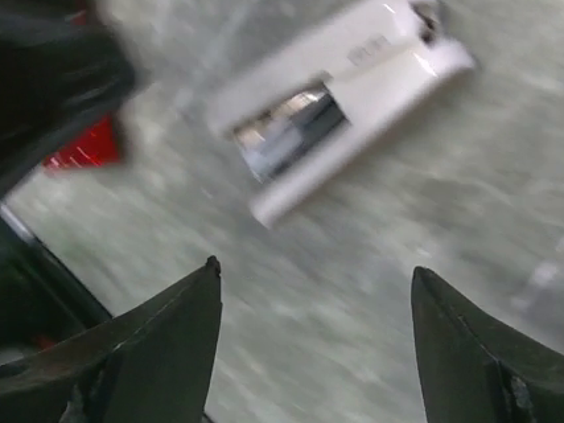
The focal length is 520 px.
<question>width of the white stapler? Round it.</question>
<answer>5 cm.</answer>
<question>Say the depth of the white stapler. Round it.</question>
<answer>20 cm.</answer>
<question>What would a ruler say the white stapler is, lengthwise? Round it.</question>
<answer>10 cm.</answer>
